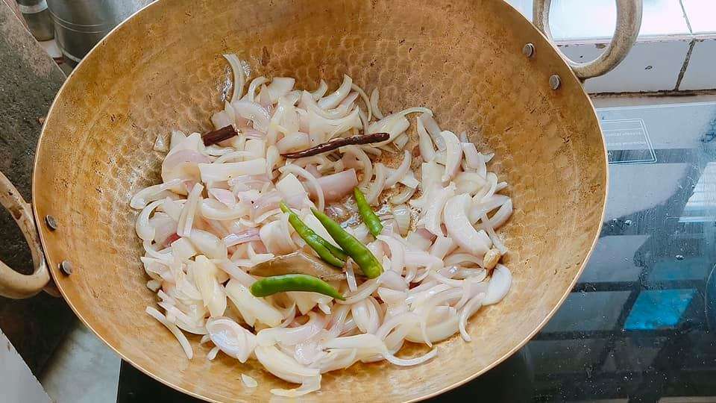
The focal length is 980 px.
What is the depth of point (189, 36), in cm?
60.4
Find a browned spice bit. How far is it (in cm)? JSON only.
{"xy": [338, 144], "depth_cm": 60.3}
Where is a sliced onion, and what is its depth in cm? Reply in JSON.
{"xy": [464, 226], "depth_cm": 56.2}
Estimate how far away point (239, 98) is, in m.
0.622
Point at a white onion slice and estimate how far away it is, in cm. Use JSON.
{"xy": [173, 330], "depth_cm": 53.1}
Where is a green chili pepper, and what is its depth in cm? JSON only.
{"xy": [293, 286], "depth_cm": 51.9}
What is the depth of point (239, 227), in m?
0.564
